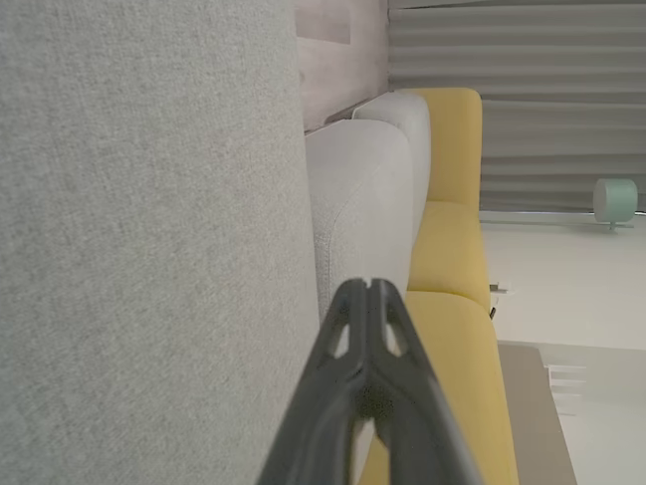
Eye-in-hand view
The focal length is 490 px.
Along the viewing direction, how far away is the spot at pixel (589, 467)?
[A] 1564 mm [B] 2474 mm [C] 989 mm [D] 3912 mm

[A] 1564 mm

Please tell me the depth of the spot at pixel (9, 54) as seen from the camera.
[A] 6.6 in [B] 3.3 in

[A] 6.6 in

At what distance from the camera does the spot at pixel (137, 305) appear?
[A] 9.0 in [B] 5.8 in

[A] 9.0 in

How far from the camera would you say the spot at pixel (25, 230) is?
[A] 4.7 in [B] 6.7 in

[B] 6.7 in

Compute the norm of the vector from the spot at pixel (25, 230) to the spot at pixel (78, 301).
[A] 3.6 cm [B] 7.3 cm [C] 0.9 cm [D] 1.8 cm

[A] 3.6 cm

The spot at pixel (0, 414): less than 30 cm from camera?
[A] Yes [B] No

[A] Yes

